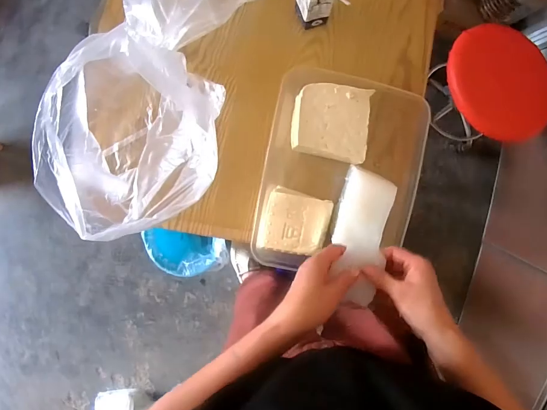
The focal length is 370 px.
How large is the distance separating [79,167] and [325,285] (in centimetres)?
39.2

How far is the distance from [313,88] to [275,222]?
0.20m

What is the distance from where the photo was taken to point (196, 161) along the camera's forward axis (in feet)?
1.47

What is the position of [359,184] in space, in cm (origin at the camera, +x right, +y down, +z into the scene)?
(12.0, -3.0, 51.4)

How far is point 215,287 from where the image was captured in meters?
1.39

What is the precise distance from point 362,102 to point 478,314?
0.95 m

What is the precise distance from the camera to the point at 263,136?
23.34 inches

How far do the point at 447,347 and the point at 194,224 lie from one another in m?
0.44

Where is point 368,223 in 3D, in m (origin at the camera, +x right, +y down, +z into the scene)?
(0.132, 0.025, 0.506)

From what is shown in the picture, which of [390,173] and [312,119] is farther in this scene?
[390,173]

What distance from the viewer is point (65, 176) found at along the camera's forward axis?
0.37m

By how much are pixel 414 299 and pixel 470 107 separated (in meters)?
0.62

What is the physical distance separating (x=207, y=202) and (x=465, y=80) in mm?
654

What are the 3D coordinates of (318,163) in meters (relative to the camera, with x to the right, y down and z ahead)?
(0.070, -0.068, 0.589)

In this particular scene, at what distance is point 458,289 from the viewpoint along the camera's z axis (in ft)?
4.49

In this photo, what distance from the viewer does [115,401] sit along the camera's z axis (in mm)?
1321

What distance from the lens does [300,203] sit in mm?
551

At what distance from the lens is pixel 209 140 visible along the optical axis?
42.2 centimetres

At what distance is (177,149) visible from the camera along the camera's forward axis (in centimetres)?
48.7
